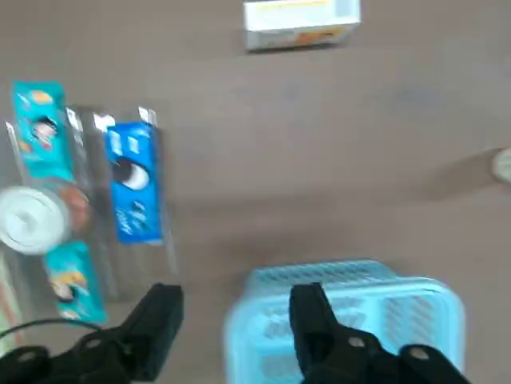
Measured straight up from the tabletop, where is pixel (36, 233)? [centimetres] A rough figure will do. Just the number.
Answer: 18
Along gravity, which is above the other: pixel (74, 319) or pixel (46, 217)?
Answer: pixel (46, 217)
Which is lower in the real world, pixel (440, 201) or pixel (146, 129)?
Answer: pixel (440, 201)
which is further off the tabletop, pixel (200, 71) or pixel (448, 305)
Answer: pixel (448, 305)
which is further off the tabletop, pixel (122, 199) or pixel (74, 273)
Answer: pixel (74, 273)
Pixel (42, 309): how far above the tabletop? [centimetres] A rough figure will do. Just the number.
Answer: 8
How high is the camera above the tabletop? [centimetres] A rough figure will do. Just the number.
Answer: 54
